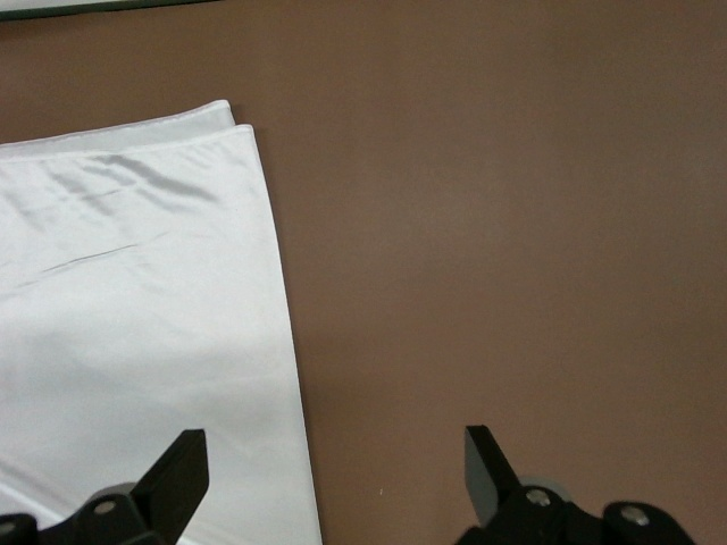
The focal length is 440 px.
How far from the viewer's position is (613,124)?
1.998 ft

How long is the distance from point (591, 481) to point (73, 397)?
2.409 ft

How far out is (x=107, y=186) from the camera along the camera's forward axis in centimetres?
59.4

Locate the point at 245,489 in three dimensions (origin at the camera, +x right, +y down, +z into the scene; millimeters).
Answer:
(-167, 300, 606)

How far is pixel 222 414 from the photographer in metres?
0.604

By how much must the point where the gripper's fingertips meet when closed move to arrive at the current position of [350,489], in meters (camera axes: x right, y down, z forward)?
(-0.011, 0.243, 0.450)

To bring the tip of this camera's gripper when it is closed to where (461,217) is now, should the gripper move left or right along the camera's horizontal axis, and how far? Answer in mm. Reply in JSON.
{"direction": "right", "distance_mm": 143}

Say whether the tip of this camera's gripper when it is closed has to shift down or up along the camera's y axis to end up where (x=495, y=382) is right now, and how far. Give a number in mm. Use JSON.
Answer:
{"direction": "down", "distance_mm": 91}

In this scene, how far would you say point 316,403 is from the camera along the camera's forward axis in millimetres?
609

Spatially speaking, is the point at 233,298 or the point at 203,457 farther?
the point at 233,298

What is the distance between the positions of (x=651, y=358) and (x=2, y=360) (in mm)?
901

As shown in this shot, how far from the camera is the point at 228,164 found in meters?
0.595

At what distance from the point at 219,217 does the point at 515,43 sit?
47.3 centimetres

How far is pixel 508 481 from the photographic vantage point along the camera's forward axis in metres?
0.114

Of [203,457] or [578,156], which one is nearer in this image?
[203,457]

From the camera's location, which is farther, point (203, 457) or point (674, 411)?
point (674, 411)

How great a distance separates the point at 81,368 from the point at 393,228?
470 mm

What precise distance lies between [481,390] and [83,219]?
0.595 m

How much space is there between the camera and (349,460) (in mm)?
612

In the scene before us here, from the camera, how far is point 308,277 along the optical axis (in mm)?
605

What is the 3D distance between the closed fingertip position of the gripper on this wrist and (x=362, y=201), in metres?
0.468

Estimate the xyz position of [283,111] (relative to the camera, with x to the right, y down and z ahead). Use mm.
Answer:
(-113, -222, 599)

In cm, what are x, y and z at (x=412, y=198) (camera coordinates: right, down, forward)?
(6.4, -10.5, 60.6)

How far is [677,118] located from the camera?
0.611 meters

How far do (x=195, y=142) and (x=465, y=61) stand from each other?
1.263 ft
